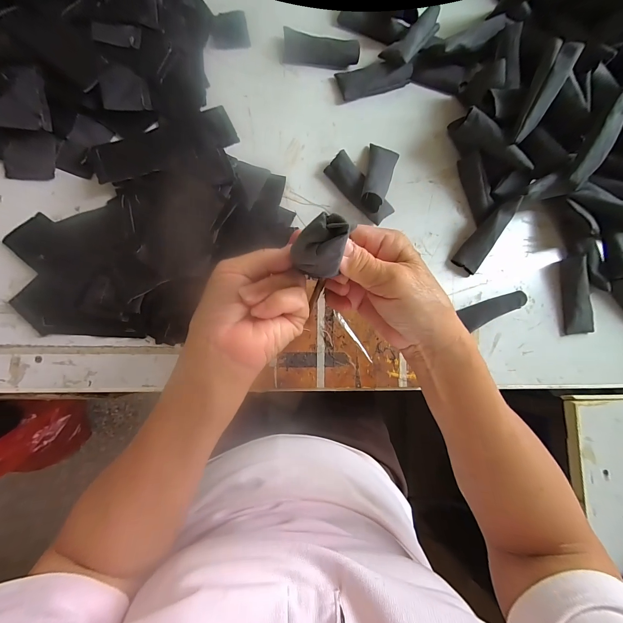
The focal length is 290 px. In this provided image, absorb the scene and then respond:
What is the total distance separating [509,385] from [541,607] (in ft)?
0.86

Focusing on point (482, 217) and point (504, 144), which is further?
point (482, 217)

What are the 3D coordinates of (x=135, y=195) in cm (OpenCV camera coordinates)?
(-20.9, -13.8, 35.0)

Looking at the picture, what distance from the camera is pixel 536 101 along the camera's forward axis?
1.153 ft

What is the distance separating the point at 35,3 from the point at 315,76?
1.087 feet

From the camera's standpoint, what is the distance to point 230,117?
40.0cm

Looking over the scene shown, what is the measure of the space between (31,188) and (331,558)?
1.662ft

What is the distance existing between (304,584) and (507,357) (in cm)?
36.6

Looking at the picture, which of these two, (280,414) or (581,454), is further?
(280,414)

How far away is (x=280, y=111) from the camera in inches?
16.35

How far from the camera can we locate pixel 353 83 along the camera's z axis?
1.370ft

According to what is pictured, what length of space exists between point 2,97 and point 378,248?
0.47m

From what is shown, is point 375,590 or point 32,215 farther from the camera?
point 32,215

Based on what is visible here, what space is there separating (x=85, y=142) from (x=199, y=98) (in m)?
0.16

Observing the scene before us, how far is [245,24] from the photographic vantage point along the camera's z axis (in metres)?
0.42

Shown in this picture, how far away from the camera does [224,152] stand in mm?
381

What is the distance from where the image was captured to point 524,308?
0.42 meters

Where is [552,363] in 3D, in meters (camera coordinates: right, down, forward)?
(0.335, 0.072, 0.409)

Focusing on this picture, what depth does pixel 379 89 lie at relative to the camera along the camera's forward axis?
1.400ft

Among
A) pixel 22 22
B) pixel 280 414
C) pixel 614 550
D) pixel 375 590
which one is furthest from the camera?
pixel 280 414

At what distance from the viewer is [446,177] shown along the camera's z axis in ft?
1.41

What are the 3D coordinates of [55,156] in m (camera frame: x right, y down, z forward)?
(-0.318, -0.193, 0.367)

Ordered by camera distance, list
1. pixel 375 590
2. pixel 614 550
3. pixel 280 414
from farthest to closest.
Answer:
1. pixel 280 414
2. pixel 614 550
3. pixel 375 590
